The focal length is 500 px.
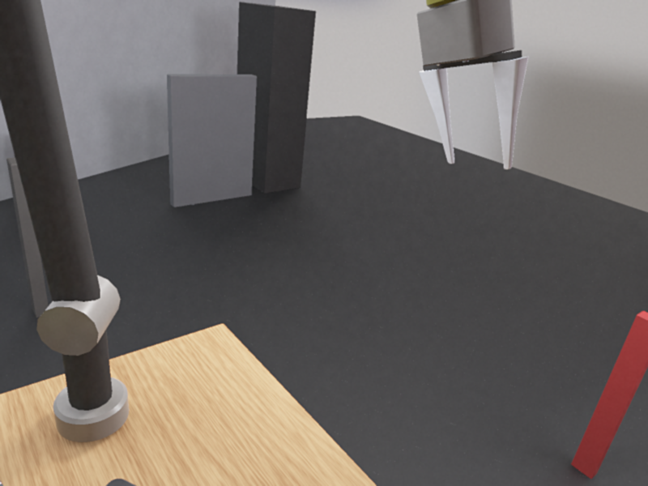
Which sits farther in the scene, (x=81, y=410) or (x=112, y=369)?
(x=112, y=369)

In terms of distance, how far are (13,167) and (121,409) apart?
146.0cm

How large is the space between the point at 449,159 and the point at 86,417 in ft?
1.586

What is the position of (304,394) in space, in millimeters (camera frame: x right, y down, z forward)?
(-69, 524, 1739)

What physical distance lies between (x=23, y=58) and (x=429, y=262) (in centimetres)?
252.2

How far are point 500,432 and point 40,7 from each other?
171.6 centimetres

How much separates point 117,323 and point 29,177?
5.507 ft

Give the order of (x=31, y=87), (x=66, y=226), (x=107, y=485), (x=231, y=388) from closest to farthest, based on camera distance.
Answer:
(x=31, y=87) < (x=66, y=226) < (x=107, y=485) < (x=231, y=388)

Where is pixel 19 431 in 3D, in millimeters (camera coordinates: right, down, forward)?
(-349, 216, 577)

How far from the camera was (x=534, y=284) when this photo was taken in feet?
8.742

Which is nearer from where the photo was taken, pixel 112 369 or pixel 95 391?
pixel 95 391

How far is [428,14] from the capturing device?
43.8 centimetres

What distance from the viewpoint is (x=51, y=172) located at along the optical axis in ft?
1.486

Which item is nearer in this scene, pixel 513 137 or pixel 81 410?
pixel 513 137

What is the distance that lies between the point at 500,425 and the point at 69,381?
4.988ft

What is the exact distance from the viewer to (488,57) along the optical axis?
42.2cm

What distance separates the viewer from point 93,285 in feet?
1.705

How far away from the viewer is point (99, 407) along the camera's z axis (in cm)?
57.5

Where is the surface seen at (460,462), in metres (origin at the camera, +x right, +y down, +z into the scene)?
(0.418, 0.674, 1.543)

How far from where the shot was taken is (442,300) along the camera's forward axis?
2413mm

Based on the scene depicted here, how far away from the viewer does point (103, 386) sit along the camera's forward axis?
0.570 meters

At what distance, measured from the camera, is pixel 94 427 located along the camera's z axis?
563mm

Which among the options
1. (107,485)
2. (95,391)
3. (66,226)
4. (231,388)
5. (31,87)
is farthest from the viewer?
(231,388)
